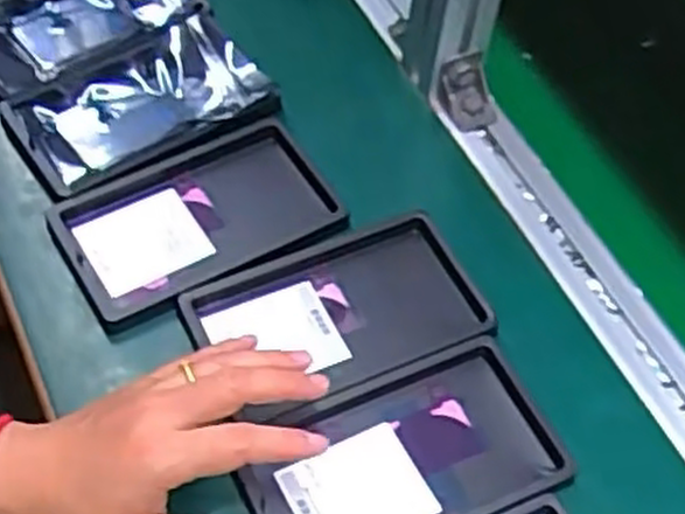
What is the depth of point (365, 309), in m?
0.522
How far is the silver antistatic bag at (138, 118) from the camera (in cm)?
60.7
